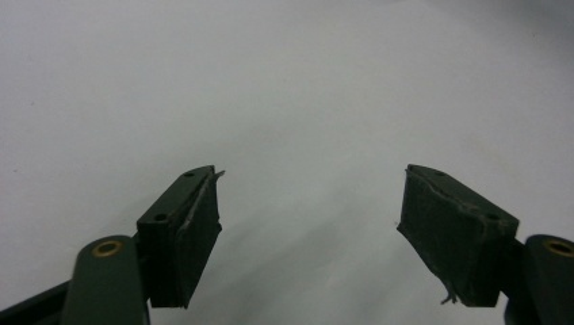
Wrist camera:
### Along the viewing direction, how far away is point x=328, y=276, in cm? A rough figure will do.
12

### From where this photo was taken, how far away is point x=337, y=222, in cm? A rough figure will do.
13

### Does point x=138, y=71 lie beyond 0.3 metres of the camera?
no

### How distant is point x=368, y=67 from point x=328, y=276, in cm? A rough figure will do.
15

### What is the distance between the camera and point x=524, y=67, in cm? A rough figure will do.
24

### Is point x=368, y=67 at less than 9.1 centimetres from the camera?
no

